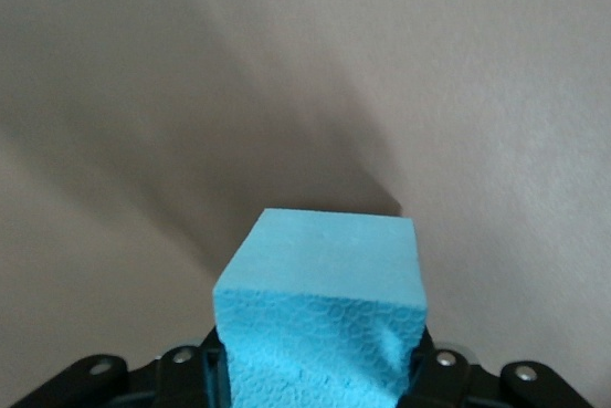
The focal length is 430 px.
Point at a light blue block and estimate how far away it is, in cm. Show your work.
Location: (320, 309)
Edges: (216, 319), (424, 321)
Size in pixels = sqrt((424 - 216)^2 + (321 - 319)^2) = 208 px
Real size ≈ 5.6 cm
Distance = focal length * real size / size in pixels = 430 * 5.6 / 208 = 11.6 cm
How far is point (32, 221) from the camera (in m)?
0.181
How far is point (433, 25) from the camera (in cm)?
14.9
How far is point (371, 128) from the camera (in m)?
0.163
